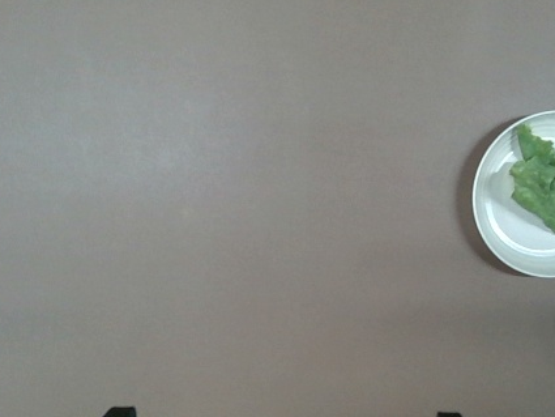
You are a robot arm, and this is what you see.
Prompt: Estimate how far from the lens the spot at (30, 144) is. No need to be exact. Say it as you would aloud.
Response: twenty-five inches

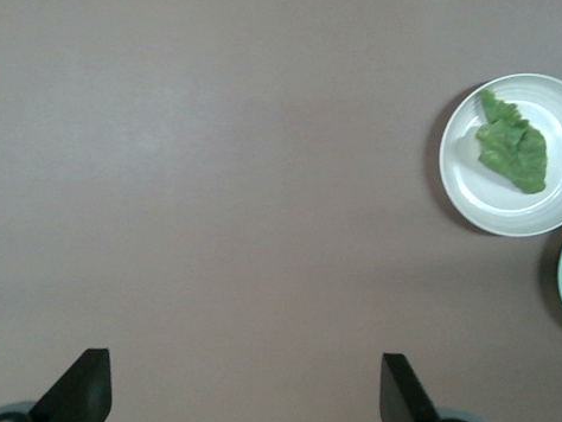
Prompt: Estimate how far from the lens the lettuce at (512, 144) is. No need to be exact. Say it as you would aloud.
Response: twenty-two inches

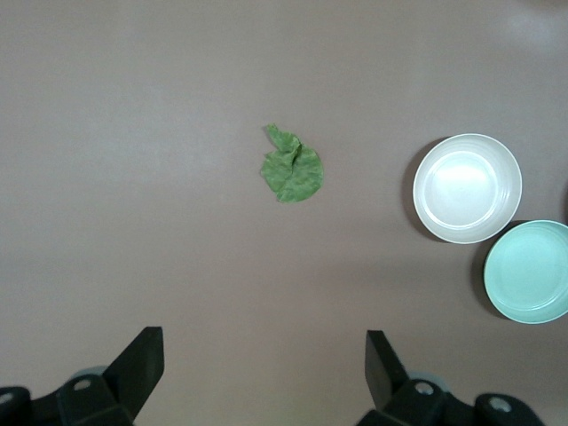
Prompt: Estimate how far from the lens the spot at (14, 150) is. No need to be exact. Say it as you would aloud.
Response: twenty-four inches

